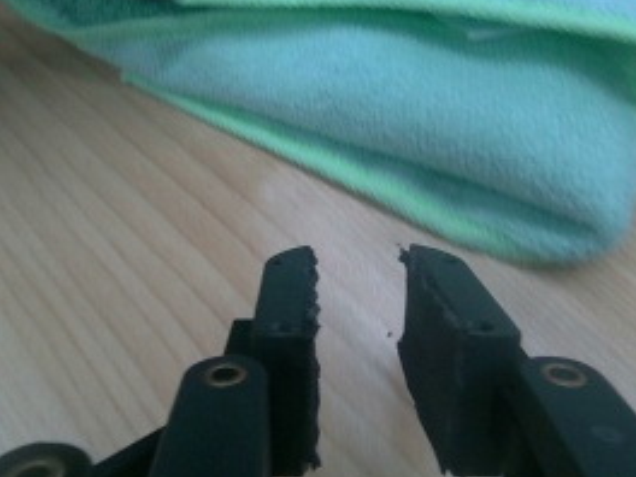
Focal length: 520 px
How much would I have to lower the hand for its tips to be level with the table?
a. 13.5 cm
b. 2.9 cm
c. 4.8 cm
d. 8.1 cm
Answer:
b.
